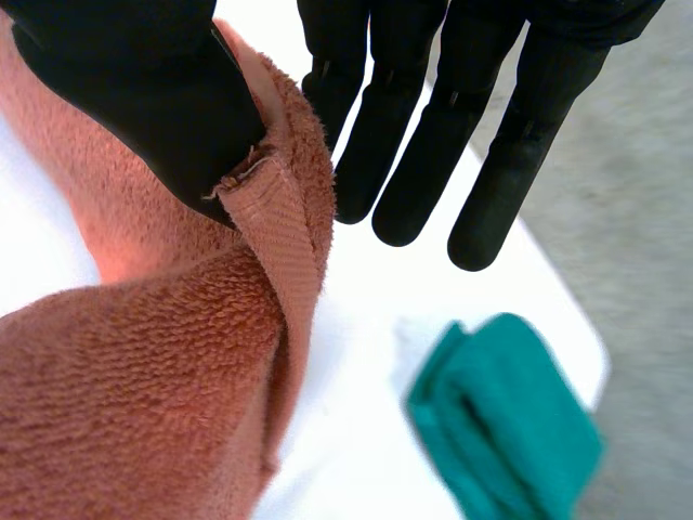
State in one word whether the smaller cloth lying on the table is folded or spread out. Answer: Folded
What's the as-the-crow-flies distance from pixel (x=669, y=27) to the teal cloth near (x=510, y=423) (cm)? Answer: 51.3 cm
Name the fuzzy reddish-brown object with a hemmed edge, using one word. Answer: Towel
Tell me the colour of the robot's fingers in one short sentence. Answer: The robot's fingers are black.
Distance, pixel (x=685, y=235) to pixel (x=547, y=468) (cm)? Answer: 42.4 cm
